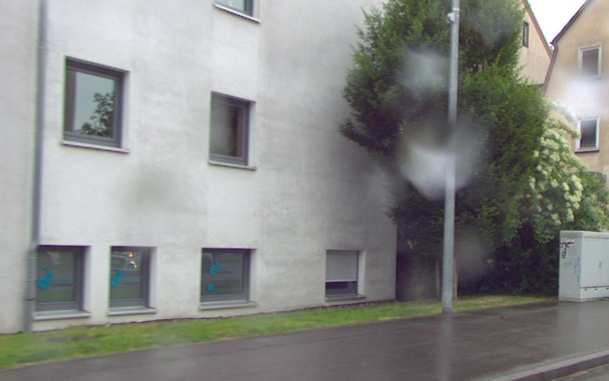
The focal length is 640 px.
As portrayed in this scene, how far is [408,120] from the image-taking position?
14422 mm

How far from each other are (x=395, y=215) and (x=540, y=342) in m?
6.16

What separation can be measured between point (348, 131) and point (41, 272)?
6.93 m

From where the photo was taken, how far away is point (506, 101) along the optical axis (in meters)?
12.4

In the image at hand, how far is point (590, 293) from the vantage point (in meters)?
13.6

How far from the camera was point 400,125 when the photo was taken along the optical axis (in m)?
13.0

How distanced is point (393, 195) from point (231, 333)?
244 inches

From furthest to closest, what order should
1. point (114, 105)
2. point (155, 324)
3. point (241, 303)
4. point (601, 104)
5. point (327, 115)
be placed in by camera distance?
point (601, 104), point (327, 115), point (241, 303), point (114, 105), point (155, 324)

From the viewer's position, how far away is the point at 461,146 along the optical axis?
1272 cm

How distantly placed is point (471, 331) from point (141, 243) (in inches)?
229

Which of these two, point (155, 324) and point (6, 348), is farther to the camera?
point (155, 324)

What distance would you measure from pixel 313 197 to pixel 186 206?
336 cm

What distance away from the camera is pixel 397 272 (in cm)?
1660

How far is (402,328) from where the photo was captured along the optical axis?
30.2ft

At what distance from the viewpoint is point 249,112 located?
43.6ft

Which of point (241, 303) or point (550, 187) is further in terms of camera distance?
point (550, 187)

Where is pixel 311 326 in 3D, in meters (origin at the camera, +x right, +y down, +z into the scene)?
(0.10, 1.92, 9.19)

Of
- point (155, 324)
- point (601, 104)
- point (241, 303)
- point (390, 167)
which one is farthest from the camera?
point (601, 104)

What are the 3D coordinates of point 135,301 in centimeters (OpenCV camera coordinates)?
(-300, 190, 1127)

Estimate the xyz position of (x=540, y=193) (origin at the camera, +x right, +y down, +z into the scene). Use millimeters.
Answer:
(5382, 71, 14464)

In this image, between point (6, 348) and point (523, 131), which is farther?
point (523, 131)

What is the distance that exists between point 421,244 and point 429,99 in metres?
3.34

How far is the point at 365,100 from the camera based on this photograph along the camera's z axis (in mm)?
13566
